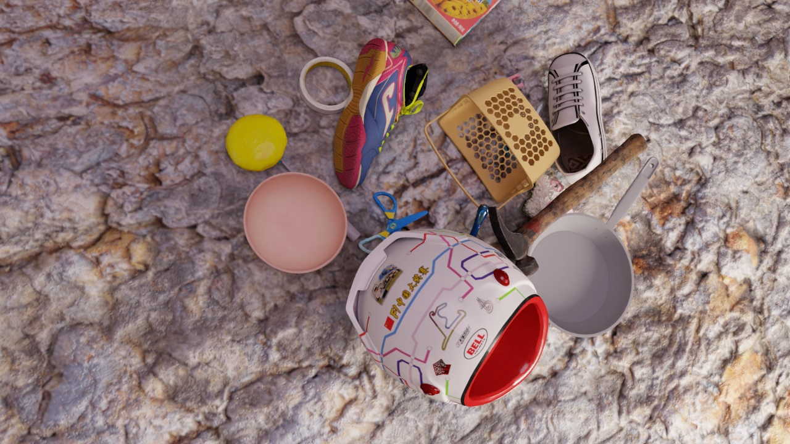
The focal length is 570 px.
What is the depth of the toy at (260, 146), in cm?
87.4
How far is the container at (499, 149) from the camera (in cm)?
93.7
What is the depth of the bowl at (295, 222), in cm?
85.5
